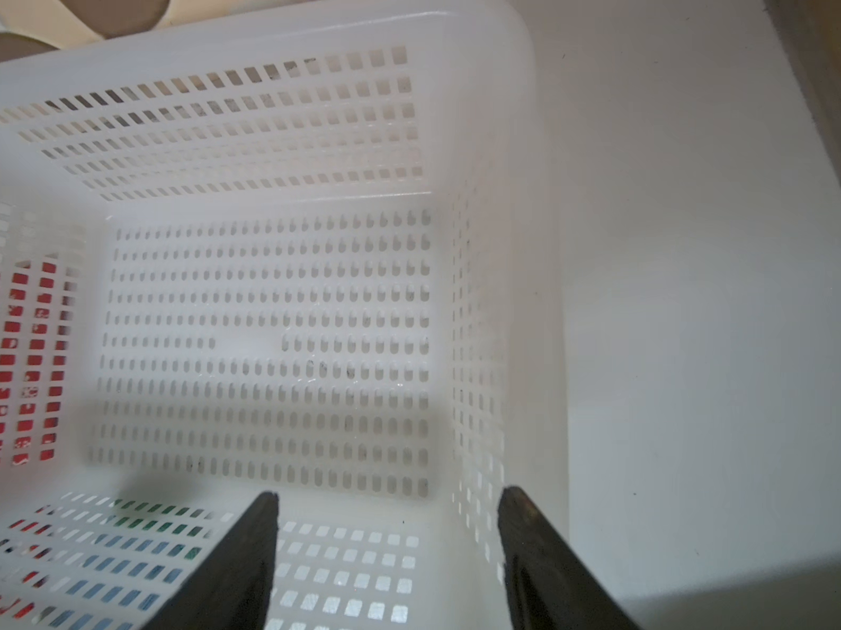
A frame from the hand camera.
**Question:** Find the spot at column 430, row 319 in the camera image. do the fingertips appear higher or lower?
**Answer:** Lower

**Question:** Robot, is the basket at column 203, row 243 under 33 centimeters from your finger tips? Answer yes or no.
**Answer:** Yes

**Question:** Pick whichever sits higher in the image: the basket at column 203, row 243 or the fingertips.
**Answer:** The basket at column 203, row 243

